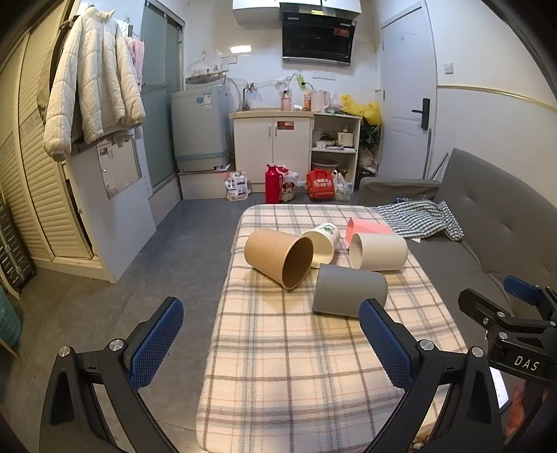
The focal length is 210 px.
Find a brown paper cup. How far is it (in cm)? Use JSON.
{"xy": [281, 255], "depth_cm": 30.4}
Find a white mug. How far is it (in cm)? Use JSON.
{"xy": [326, 235], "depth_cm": 35.8}
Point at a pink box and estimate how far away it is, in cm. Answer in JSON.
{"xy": [357, 225], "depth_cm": 39.8}
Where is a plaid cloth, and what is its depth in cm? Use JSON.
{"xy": [295, 379], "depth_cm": 21.5}
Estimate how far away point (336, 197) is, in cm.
189.6
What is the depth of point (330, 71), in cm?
169.7
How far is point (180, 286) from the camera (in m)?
1.034
